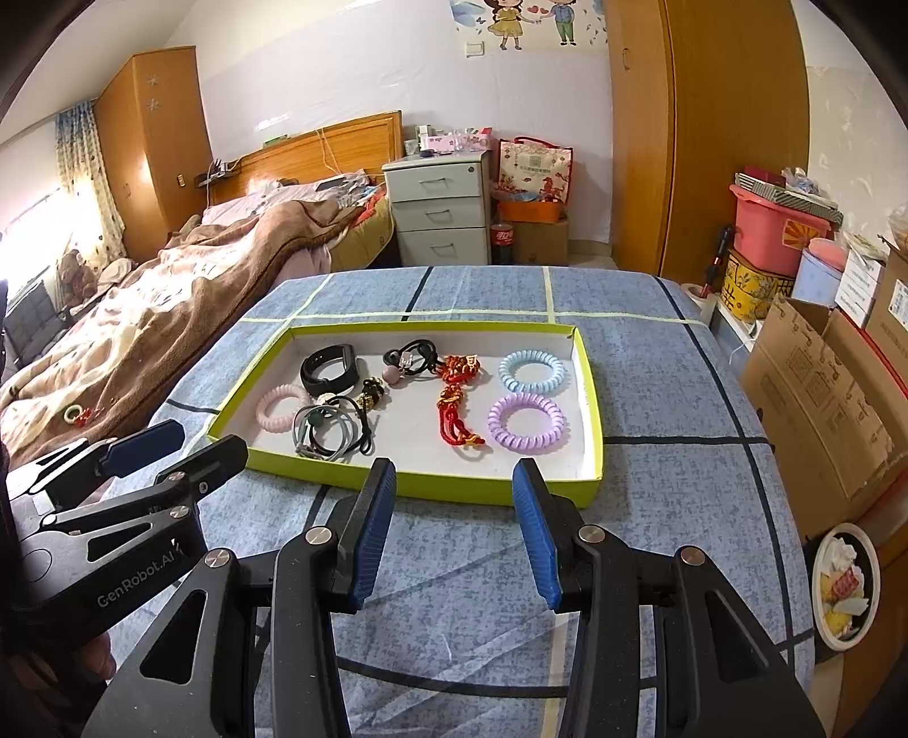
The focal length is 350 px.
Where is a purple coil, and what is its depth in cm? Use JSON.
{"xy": [505, 406], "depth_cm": 25.2}
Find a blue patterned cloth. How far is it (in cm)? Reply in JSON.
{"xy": [455, 646], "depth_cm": 13.8}
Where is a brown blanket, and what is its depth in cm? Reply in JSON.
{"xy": [197, 265], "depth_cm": 94.7}
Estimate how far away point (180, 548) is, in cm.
7.5
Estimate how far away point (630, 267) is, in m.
1.252
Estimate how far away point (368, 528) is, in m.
0.083
